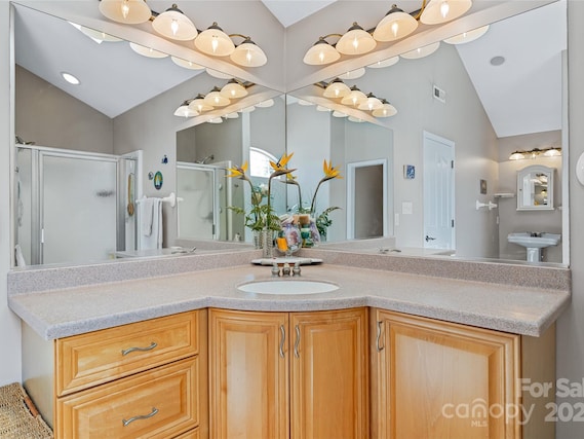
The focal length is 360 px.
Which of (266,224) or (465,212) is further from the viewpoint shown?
(266,224)

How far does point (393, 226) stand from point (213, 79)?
1.37 m

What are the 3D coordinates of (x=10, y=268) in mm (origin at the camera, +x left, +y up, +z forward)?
(1095, -192, 1412)

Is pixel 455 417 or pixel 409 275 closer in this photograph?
pixel 455 417

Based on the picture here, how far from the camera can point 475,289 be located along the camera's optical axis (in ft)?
4.75

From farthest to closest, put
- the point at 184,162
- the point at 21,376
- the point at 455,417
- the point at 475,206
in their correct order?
the point at 184,162 → the point at 475,206 → the point at 21,376 → the point at 455,417

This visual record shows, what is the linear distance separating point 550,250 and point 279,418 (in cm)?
124

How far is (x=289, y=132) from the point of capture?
2533mm

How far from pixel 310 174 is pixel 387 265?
0.86m

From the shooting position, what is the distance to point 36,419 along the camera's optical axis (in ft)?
3.72

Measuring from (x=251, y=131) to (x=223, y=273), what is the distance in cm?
103

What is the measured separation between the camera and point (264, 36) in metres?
2.43

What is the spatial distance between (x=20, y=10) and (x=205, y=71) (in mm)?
889

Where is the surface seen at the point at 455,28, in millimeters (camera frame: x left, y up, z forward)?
(-766, 896, 1687)

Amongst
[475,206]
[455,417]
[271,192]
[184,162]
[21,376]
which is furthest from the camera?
[271,192]

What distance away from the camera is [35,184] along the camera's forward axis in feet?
4.96

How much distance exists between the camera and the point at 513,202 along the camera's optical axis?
5.19 feet

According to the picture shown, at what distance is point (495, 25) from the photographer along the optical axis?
1563 millimetres

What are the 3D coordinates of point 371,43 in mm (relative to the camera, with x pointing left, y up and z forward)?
(-443, 984, 2018)

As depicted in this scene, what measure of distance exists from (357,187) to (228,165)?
84 centimetres

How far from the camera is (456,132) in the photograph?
5.79ft

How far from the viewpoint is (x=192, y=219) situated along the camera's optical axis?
2.10 meters

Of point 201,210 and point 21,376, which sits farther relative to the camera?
point 201,210
